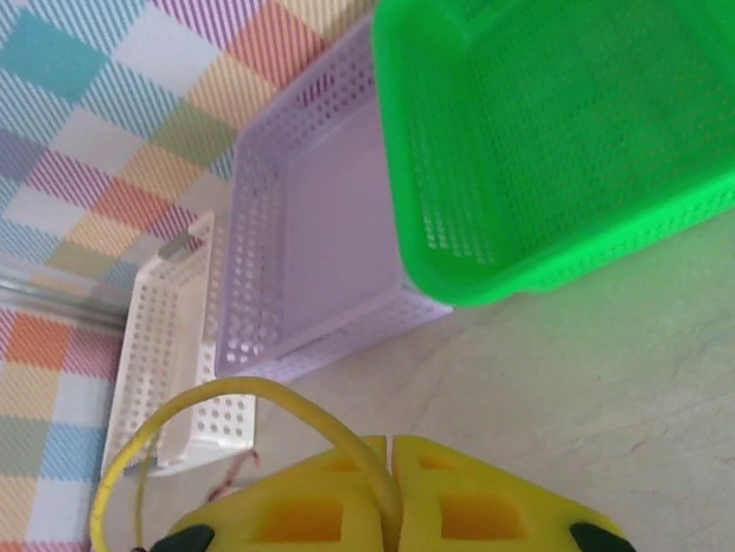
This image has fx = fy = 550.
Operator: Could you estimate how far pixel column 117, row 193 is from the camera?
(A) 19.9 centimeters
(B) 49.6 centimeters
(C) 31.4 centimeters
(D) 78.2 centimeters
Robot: D
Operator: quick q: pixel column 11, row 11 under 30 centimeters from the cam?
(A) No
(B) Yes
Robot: A
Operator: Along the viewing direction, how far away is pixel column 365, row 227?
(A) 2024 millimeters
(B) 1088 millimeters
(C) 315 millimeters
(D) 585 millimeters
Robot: D
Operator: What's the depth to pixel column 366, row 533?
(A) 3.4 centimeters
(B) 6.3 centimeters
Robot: B
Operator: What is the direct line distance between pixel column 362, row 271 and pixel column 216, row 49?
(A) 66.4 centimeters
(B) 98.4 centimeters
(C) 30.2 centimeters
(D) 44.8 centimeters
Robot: C
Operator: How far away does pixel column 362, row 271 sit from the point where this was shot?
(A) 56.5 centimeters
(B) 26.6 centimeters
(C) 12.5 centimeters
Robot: A
